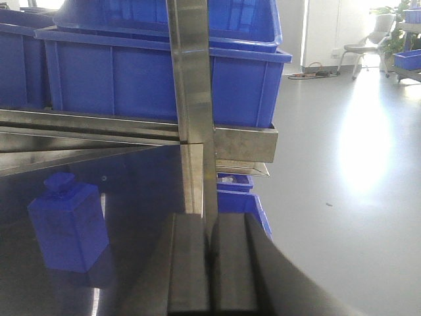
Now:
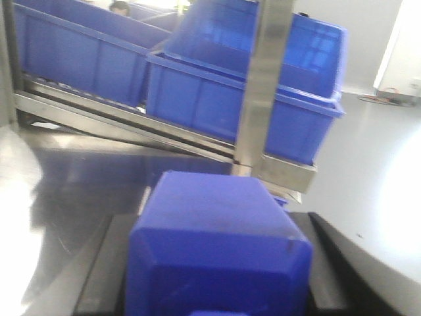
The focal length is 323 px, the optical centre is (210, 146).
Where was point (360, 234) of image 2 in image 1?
[329, 203]
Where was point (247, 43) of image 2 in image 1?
[165, 13]
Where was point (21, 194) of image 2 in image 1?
out of view
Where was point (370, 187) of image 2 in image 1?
[323, 155]
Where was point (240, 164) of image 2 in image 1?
[188, 143]
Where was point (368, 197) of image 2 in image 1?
[324, 165]
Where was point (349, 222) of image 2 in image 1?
[314, 194]
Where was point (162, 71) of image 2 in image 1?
[59, 48]
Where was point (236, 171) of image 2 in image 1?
[186, 153]
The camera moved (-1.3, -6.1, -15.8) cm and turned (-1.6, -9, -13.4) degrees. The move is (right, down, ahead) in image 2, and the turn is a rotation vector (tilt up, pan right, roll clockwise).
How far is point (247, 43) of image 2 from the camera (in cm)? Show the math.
In image 1: (165, 13)
Lens distortion: small
With the camera's turn undone = (165, 13) rotated by (1.6, 9, 13.4) degrees = (249, 2)
Parallax in y = 2 - 43 = -41 px
Pixels from centre = 2 - 146 = -144 px
Depth = (focal length * move down - pixels from centre * move ahead) / parallax = (323 * (-6.1) - (-144) * (-15.8)) / (-41) = (-1970.3 - 2275.2) / (-41) = -4245.5 / (-41) = 103.5 cm
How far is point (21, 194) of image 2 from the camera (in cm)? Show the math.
In image 1: out of view, so can't triangulate
Depth by eye ≈ 54.6 cm
